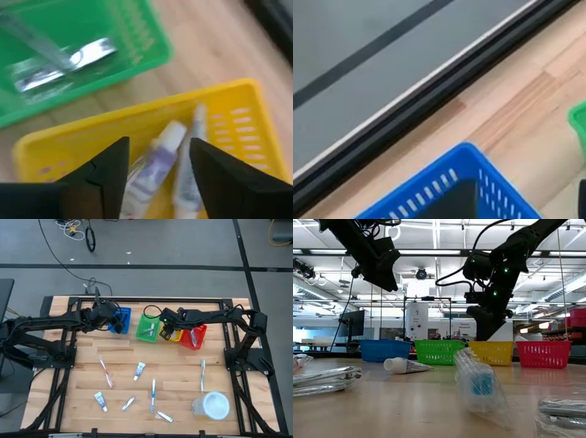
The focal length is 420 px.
Prompt: Let me check the distance from the blue basket @ (447, 173) to the surface at (501, 141). Round it.
Response: 0.08 m

Prompt: What's the depth to the blue basket @ (447, 173)? Round it.
Response: 0.29 m

Prompt: The surface at (339, 45): more than 0.7 m from the lens or not?
Response: Yes

Prompt: Distance of the surface at (524, 16) from the lens? Round it.
Response: 0.40 m

Prompt: I want to know how far the surface at (501, 141) is from the camera. Round it.
Response: 0.35 m

Prompt: Let me check the distance from the surface at (339, 45) to the surface at (524, 16). Round it.
Response: 1.43 m

Prompt: Distance of the surface at (311, 111) from the lens? Round it.
Response: 1.56 m

